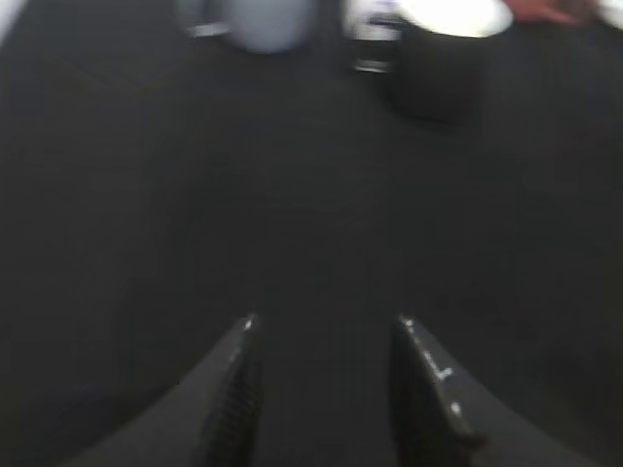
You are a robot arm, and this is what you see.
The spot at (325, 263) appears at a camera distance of 35.0 centimeters.
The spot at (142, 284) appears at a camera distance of 33.1 centimeters.
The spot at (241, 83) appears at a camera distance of 46.7 centimeters.
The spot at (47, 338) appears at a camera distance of 30.5 centimeters.
